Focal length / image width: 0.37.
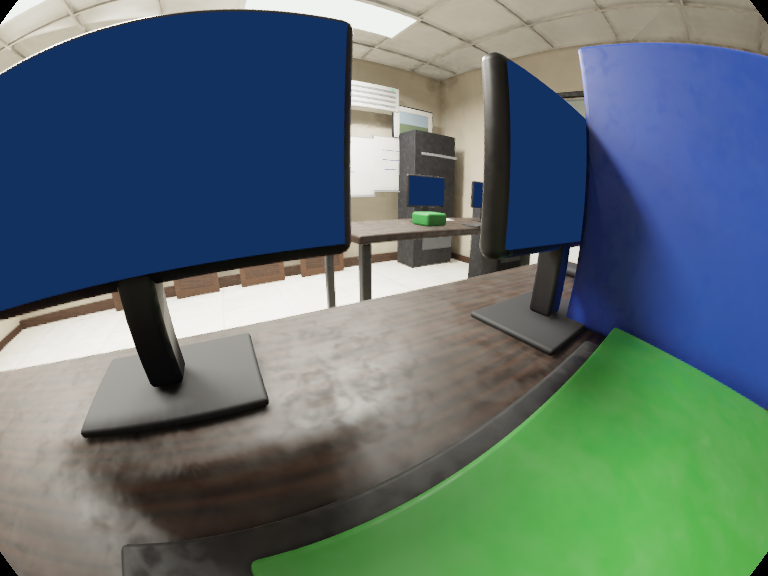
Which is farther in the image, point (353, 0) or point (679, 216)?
point (353, 0)

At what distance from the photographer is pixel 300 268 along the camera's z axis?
10.890ft

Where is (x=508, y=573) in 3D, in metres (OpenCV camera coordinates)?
(0.071, 0.162, 0.088)

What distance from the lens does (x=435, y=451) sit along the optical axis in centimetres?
22.8

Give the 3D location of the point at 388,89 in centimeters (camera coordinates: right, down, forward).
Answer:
(5.8, -256.9, 300.8)

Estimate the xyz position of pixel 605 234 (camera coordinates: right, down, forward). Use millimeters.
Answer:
(383, -92, 374)

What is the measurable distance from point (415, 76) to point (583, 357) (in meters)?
4.461

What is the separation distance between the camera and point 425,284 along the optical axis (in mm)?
3007

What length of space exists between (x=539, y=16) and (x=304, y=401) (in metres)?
3.313

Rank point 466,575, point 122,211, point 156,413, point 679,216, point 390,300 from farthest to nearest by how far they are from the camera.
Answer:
point 390,300
point 679,216
point 156,413
point 122,211
point 466,575

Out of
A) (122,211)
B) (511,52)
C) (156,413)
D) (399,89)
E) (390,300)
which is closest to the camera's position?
(122,211)

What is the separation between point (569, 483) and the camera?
0.457 feet

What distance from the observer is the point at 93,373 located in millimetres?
261

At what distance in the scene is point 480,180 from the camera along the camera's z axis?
348.4cm

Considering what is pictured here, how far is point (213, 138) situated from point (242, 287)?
9.878ft

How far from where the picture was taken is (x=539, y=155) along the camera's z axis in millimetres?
307

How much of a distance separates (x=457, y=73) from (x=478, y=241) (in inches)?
106.30

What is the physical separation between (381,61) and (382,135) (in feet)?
3.703

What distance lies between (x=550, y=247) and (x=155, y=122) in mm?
552

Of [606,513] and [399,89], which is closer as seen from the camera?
[606,513]

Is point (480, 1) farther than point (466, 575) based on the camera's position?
Yes

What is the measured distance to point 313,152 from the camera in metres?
0.281

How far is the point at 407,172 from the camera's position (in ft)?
10.922
